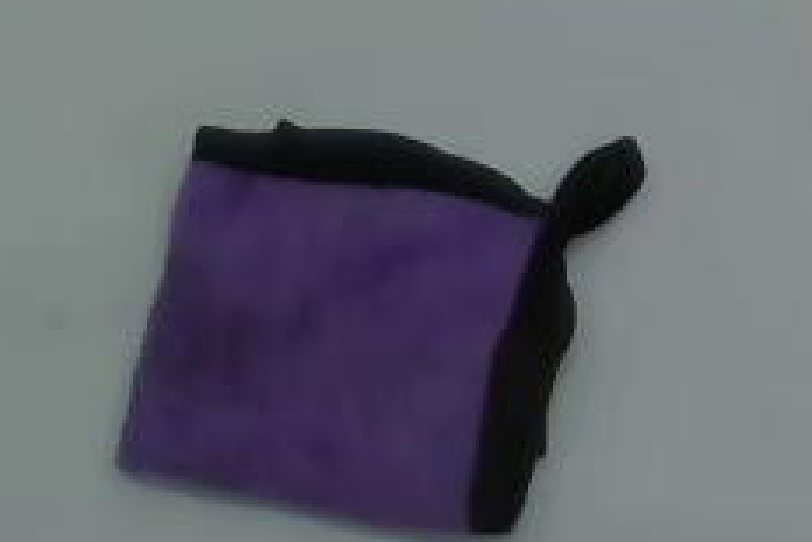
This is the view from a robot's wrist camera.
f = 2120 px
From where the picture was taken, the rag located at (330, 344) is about 58.2 cm away.
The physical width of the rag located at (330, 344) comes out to 11.6 cm.
